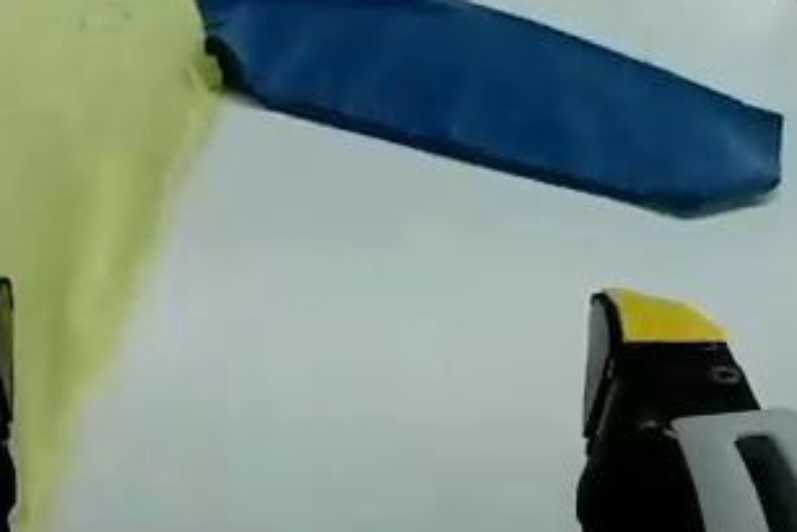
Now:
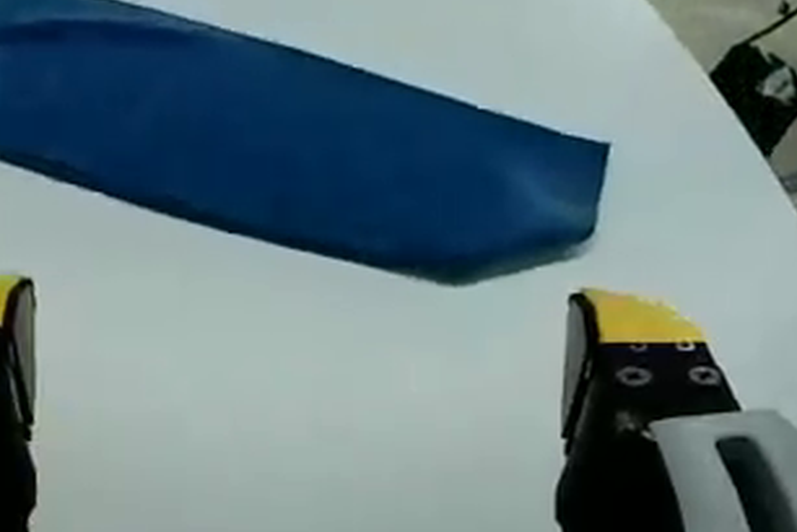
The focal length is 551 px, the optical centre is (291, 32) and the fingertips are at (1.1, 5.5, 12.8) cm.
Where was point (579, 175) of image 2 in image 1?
[764, 138]
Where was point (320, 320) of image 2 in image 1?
[589, 250]
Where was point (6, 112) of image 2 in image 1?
[269, 64]
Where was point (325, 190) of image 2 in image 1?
[578, 138]
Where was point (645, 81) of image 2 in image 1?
[796, 65]
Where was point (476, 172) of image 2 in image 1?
[690, 129]
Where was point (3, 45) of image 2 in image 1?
[249, 1]
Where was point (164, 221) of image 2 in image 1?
[446, 165]
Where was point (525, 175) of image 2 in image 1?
[726, 133]
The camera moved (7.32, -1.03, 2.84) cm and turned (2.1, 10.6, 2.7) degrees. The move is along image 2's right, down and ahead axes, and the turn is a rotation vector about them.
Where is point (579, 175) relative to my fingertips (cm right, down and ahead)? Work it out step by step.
Same point in image 1: (764, 138)
Lens distortion: too large to triangulate
Estimated depth ~ 19.7 cm
Right of the camera ~ 11.8 cm
Down from the camera ~ 5.8 cm
From the fingertips = (right, down, depth) - fingertips = (11.8, 5.8, 19.7) - (1.1, 5.5, 12.8) = (10.7, 0.3, 6.9) cm
Would closing now pinch that exact spot? no
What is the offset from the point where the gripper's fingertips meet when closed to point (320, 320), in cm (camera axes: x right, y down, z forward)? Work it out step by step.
Same point in image 1: (589, 250)
Lens distortion: too large to triangulate
Estimated depth ~ 16.0 cm
Right of the camera ~ 1.0 cm
Down from the camera ~ 9.3 cm
From the fingertips = (right, down, depth) - fingertips = (1.0, 9.3, 16.0) - (1.1, 5.5, 12.8) = (-0.1, 3.8, 3.2) cm
Would closing now pinch that exact spot? no
